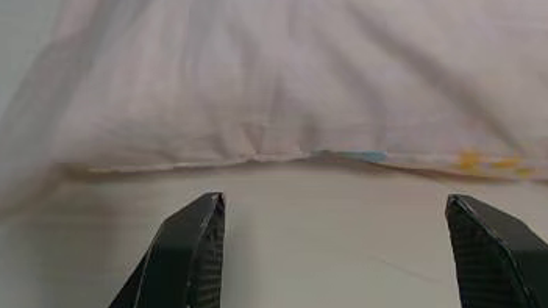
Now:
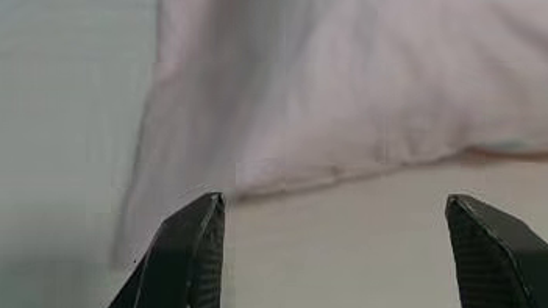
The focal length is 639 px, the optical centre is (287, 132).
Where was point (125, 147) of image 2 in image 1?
[3, 104]
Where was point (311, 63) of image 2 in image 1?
[141, 39]
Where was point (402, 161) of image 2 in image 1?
[249, 158]
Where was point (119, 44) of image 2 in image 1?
out of view
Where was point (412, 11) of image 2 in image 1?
out of view
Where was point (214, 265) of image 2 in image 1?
on the gripper
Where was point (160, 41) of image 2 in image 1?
[63, 0]
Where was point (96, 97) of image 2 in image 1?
out of view
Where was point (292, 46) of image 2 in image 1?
[128, 18]
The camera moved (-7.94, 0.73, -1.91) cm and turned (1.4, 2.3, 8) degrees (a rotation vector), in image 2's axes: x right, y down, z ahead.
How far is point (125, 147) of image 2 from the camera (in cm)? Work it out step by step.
Match in image 1: (3, 104)
Lens distortion: small
Corrected for the turn = (3, 104) rotated by (-1.4, -2.3, -8) degrees = (-28, 162)
Shift in x = -28 - 125 = -153 px
Pixels from centre = -28 - 287 = -315 px
Depth = (focal length * move right - pixels from centre * move ahead) / shift = (639 * (-7.94) - (-315) * (-1.91)) / (-153) = (-5073.66 - 601.65) / (-153) = -5675.31 / (-153) = 37.1 cm
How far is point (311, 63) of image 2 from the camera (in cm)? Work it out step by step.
Match in image 1: (141, 39)
Lens distortion: small
Corrected for the turn = (141, 39) rotated by (-1.4, -2.3, -8) degrees = (104, 77)
Shift in x = 104 - 311 = -207 px
Pixels from centre = 104 - 287 = -183 px
Depth = (focal length * move right - pixels from centre * move ahead) / shift = (639 * (-7.94) - (-183) * (-1.91)) / (-207) = (-5073.66 - 349.53) / (-207) = -5423.19 / (-207) = 26.2 cm
